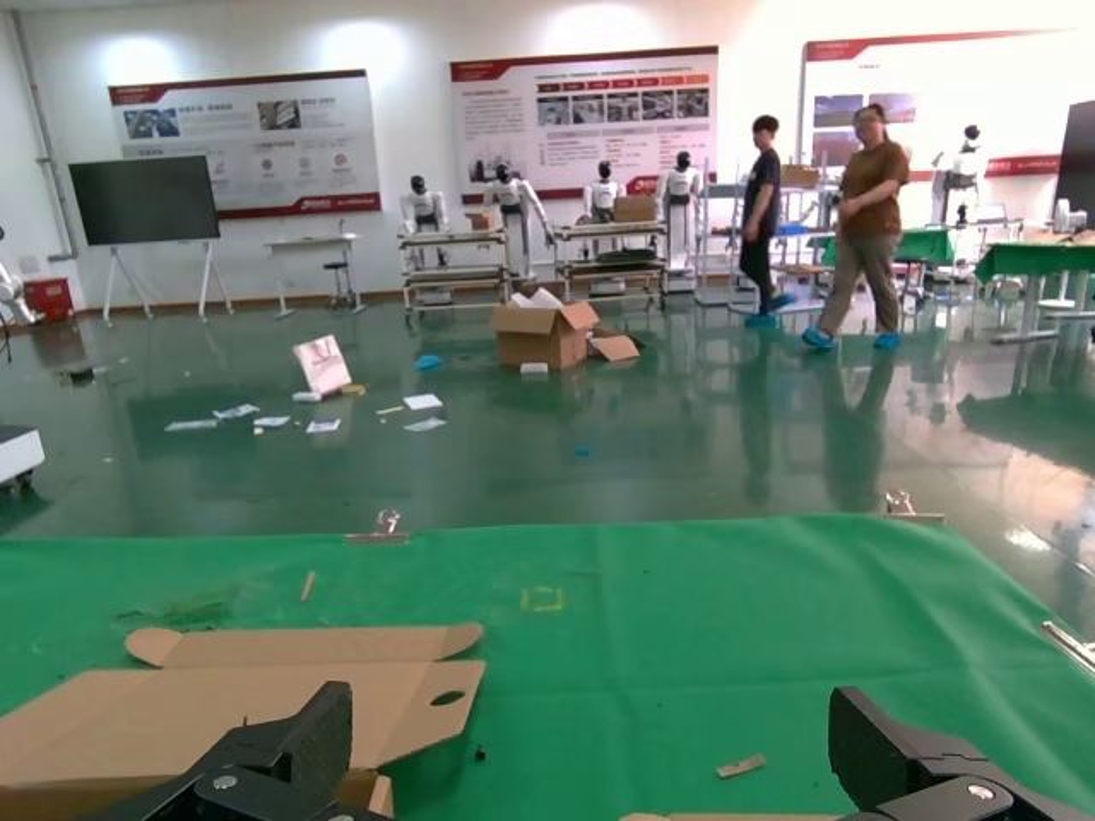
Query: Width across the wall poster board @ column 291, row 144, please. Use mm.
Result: Something like 1281mm.
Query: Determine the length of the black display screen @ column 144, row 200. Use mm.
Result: around 1191mm
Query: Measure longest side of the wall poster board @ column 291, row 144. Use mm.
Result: It comes to about 2382mm.
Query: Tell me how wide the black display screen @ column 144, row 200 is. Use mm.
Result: That'd be about 754mm.
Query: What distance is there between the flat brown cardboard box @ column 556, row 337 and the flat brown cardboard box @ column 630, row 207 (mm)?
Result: ~2945mm
